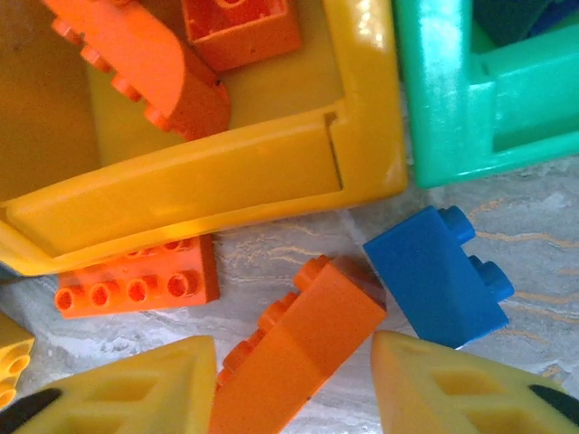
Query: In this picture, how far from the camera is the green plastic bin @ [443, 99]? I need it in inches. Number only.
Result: 2.6
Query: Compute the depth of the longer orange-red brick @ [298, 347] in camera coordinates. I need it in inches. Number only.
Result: 3.5
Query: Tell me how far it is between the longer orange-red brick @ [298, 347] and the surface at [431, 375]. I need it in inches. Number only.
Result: 1.3
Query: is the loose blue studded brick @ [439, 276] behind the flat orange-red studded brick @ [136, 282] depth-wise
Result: No
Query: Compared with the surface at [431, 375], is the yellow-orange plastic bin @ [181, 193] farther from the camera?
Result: Yes
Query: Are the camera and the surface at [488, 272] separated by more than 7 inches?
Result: No
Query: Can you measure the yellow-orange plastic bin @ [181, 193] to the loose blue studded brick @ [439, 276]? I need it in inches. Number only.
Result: 2.6
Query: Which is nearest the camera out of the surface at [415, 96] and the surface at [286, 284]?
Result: surface at [415, 96]
